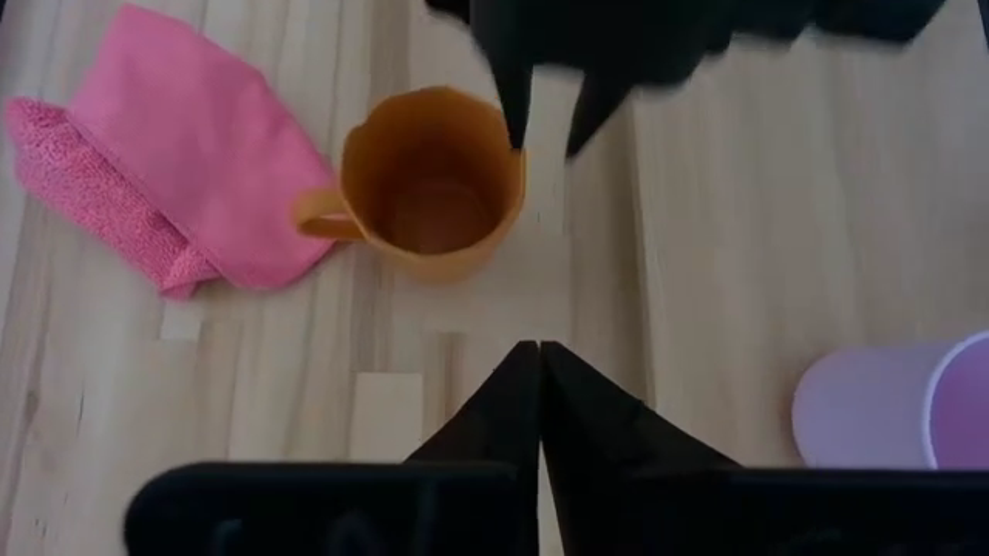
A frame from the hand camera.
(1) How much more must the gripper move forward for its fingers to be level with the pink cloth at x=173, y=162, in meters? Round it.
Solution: 0.21 m
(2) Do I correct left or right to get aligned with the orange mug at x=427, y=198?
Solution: left
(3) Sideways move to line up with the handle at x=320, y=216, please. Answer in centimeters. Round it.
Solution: left 10 cm
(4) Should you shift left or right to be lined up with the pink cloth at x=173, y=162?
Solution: left
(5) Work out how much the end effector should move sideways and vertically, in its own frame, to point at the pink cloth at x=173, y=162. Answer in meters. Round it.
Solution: left 0.20 m, up 0.02 m
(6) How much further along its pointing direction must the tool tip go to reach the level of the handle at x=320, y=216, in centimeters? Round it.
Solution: 16 cm
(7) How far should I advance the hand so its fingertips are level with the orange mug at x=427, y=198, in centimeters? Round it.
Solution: 24 cm
